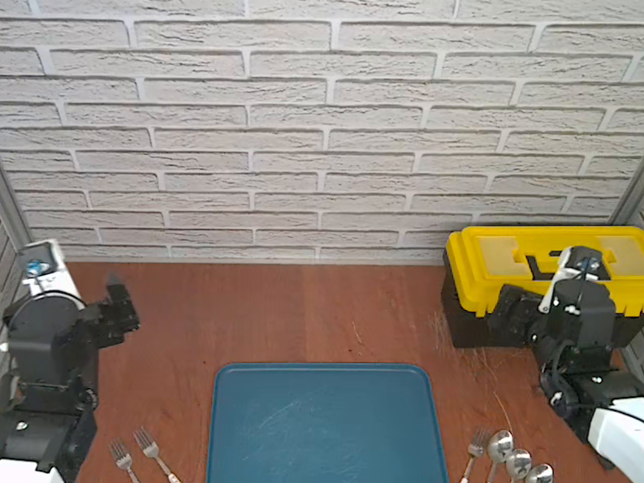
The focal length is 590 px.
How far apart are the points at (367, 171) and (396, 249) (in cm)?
21.7
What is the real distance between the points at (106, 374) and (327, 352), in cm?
40.3
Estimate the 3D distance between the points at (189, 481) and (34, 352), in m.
0.471
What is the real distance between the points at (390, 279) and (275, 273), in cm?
23.6
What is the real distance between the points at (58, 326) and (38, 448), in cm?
11.0
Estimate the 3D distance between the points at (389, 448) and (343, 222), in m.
0.472
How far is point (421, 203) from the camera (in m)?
1.155
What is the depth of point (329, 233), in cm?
121.0
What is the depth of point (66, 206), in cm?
116.2
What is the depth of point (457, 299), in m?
1.002
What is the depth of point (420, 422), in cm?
98.5
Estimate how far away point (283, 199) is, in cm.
114.7
